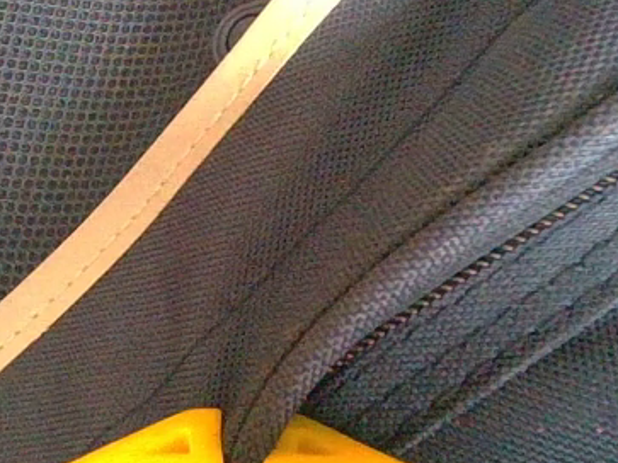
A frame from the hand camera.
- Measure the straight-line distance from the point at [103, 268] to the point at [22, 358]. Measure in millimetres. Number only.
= 21
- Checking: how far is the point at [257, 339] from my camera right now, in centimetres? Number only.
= 9.6
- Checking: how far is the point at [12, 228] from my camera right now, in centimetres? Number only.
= 11.0
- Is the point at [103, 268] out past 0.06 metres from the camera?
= yes
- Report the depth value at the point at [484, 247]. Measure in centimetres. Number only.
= 8.8
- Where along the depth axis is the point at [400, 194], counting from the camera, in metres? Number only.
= 0.092
